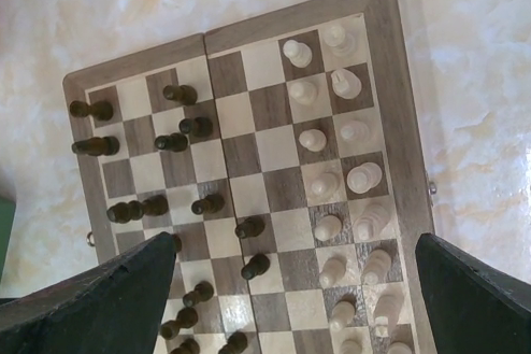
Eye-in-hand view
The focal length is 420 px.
Does the board located at (253,160) fall outside a 40 centimetres radius around the gripper's fingertips?
=> no
What's the horizontal direction, as seen in this image, that the dark pawn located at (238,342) should be moved to line up with the gripper?
=> right
Is the dark pawn located up or down from the board located at (253,160), as seen in the picture?
=> down
